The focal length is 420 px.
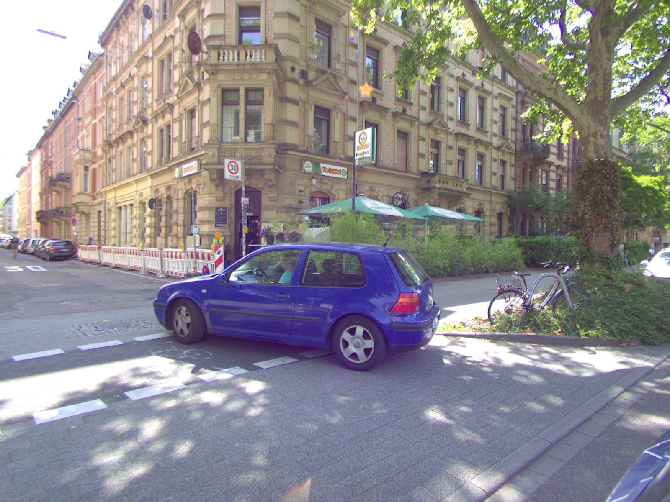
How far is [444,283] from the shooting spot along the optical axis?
14.2 m

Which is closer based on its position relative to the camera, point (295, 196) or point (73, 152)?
point (295, 196)

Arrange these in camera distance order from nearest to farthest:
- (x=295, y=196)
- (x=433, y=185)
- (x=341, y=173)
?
(x=295, y=196) < (x=341, y=173) < (x=433, y=185)

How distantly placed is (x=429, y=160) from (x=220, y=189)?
42.3ft

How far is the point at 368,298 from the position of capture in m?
4.72

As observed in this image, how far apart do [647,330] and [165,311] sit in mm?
7280

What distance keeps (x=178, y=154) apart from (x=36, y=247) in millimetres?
23058

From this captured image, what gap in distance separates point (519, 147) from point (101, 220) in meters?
32.7

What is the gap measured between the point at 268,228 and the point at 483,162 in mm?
19941

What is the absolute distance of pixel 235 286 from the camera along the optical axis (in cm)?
537

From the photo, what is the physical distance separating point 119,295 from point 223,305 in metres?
7.15

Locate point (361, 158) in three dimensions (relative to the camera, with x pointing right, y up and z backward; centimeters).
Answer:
(85, 287, -1347)

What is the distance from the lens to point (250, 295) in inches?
208

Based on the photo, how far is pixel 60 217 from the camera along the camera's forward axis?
4297 centimetres

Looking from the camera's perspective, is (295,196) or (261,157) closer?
(261,157)

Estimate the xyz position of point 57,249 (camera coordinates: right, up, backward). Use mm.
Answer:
(-19758, 92, -29090)

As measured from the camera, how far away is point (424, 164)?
24.2 meters

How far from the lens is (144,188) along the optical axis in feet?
80.4

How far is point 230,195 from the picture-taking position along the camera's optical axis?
58.3ft

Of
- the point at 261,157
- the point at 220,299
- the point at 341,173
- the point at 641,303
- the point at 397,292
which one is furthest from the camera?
the point at 341,173

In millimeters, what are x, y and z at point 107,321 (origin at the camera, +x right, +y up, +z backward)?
(-3871, -1157, -6995)

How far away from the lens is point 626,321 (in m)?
6.63

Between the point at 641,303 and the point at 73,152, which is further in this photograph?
the point at 73,152
